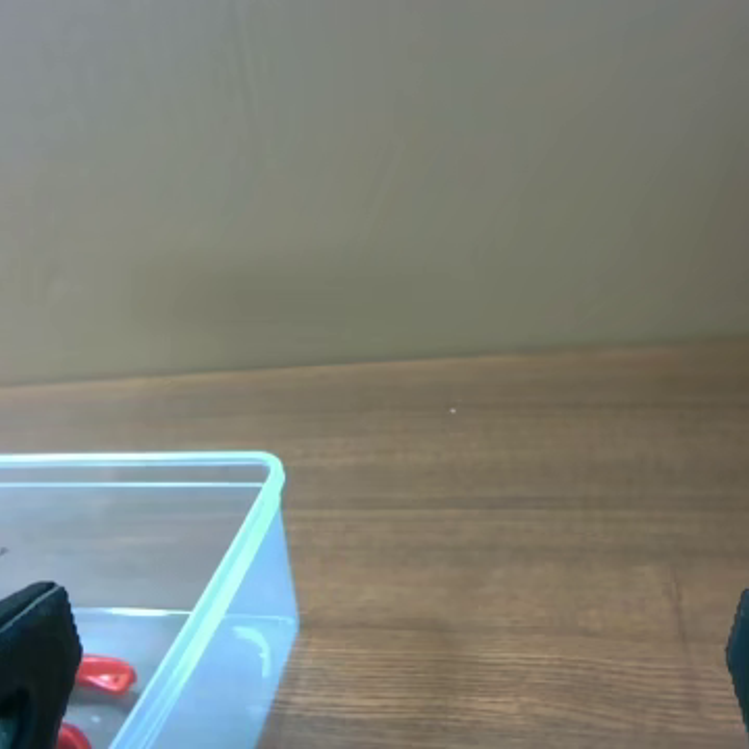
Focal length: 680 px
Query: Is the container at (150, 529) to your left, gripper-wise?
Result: yes
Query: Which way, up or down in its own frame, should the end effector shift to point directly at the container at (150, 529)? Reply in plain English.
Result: To aim directly at the container at (150, 529), the end effector must shift, in its own frame, down.
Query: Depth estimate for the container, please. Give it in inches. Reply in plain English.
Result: From the lens, the container is about 13.8 inches away.
